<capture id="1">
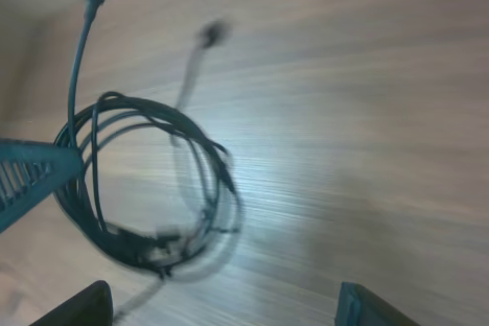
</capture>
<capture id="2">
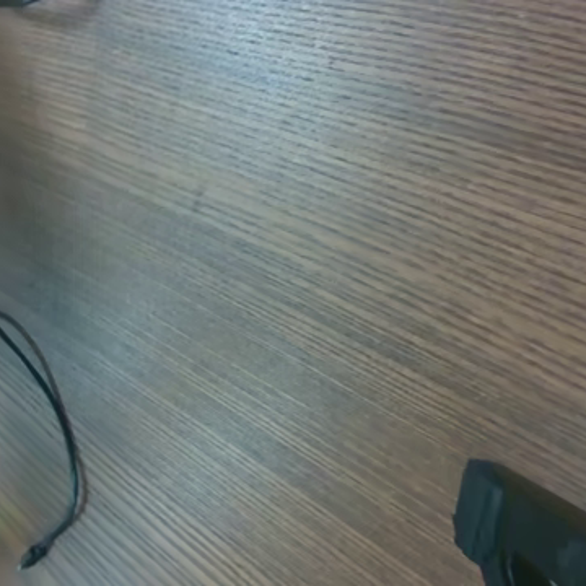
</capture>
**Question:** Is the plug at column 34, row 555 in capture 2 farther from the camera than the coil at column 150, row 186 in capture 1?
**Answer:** no

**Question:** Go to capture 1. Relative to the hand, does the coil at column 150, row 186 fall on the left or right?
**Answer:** left

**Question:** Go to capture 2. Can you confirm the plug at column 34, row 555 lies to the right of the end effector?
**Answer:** no

